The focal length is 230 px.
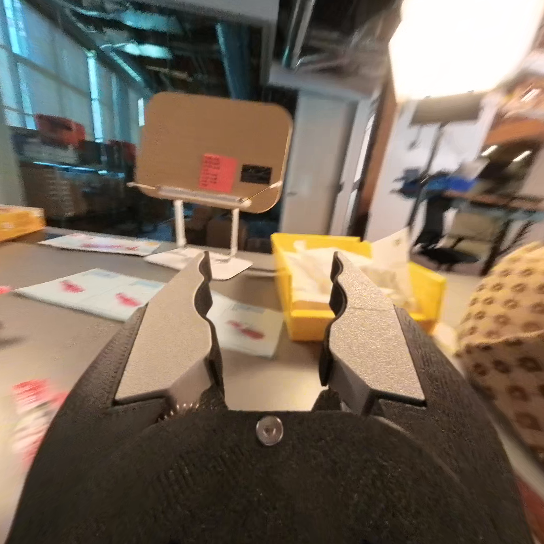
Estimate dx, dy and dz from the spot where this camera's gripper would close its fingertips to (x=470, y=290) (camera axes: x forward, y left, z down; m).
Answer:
(0.512, -0.578, 0.067)

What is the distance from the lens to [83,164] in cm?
350.6

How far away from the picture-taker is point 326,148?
391.0 cm

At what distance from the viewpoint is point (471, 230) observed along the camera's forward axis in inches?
149.76

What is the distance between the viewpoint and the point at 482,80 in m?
0.588

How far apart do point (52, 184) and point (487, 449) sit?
436.3 centimetres

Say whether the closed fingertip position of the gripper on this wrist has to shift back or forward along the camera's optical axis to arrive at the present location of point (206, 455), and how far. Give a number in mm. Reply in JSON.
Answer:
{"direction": "back", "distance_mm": 107}

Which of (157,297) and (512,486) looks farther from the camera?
(157,297)

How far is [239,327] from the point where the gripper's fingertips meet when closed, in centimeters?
21.3

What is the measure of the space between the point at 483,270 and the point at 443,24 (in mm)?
2717

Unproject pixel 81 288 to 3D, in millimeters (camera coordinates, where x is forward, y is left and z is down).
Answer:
(374, 312, 26)

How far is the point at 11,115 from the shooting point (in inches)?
119.30

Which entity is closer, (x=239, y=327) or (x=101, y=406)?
(x=101, y=406)

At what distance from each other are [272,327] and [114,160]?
5256mm

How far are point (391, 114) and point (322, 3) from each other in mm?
1497

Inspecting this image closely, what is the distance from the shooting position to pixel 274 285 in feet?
1.662

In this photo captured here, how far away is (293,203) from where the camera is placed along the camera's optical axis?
4166 mm

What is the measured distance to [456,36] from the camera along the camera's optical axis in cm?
51.7

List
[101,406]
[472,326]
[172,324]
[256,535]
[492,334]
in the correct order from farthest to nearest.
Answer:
[472,326] > [492,334] > [172,324] > [101,406] > [256,535]

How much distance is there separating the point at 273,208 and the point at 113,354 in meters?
4.399

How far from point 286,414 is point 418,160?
5818 millimetres

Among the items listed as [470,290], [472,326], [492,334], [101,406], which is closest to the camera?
[101,406]

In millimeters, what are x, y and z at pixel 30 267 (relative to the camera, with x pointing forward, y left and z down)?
(420, 445, -9)

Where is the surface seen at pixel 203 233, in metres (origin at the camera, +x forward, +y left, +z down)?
(3.077, 0.930, -0.521)

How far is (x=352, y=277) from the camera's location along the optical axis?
0.350 feet

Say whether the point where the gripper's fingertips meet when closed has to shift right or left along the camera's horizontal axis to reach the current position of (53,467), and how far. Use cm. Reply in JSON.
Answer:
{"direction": "left", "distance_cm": 4.6}

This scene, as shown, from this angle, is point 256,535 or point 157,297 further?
point 157,297
